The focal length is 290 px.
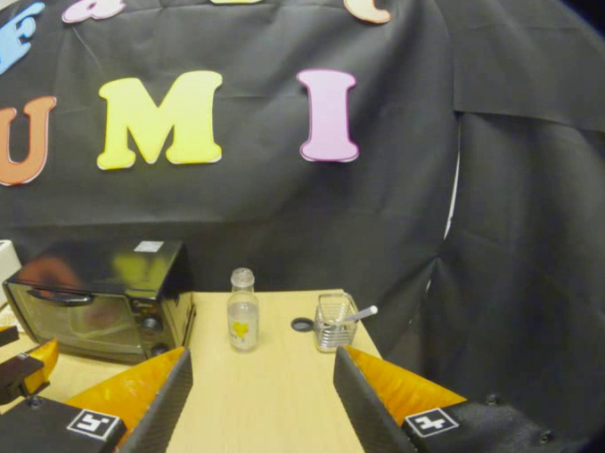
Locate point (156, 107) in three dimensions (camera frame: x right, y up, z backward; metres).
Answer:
(-0.357, 0.358, -0.621)

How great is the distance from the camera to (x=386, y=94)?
73.3 centimetres

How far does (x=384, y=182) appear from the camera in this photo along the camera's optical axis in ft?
2.634

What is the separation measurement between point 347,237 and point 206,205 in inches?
15.75

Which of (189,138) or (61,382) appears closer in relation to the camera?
(61,382)

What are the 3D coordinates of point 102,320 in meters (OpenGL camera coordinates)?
(-0.319, -0.171, -0.368)

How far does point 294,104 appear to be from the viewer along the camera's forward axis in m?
0.694

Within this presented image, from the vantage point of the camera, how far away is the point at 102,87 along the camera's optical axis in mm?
556

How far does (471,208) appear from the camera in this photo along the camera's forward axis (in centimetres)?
74.4

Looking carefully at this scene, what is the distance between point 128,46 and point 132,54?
3.8 centimetres

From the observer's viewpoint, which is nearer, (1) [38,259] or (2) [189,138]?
(1) [38,259]

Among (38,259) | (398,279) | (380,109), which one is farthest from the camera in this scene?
(398,279)

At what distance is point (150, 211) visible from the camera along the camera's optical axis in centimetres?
68.2

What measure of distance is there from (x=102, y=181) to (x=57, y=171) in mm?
148

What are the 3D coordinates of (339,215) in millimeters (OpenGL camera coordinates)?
(103, 33, -799)

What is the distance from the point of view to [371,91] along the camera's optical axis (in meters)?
0.712

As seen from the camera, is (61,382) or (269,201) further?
(269,201)

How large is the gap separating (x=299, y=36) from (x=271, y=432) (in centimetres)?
99.9

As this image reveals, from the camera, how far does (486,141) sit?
2.112 feet

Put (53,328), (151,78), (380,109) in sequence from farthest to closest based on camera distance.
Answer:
(380,109), (151,78), (53,328)

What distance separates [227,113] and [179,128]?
0.422 feet

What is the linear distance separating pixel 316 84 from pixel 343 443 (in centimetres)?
87.0

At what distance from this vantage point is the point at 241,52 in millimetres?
630
